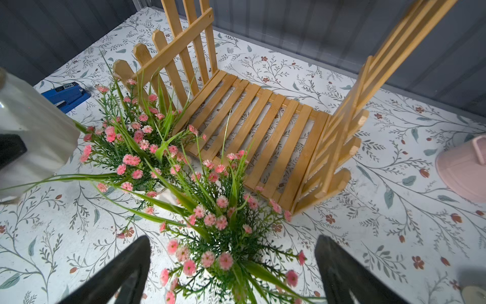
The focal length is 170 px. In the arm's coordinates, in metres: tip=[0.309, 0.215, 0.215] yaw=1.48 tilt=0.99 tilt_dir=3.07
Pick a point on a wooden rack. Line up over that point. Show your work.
Wooden rack: at (262, 131)
Spot straight below the gripper: (239, 251)
Offset right in the image ≈ 0.047 m
Offset up in the image ≈ 0.203 m
Image right, in the arm's axes = (cos(yaw), sin(yaw)) = (cos(1.48), sin(1.48)) = (0.091, 0.996)
Image up, in the arm's axes = (-sin(yaw), cos(yaw)) = (-0.996, 0.091)
Move = offset right × image right + offset up × image up = 0.047 × (0.091, 0.996) + 0.203 × (-0.996, 0.091) = (-0.198, 0.065) m
Goal = tip + move = (0.309, 0.215) + (-0.198, 0.065) = (0.111, 0.280) m
Distance to move = √((-0.198)² + 0.065²) = 0.208 m
Lined up before moving (within 0.02 m)? 0.208 ≥ 0.02, so no
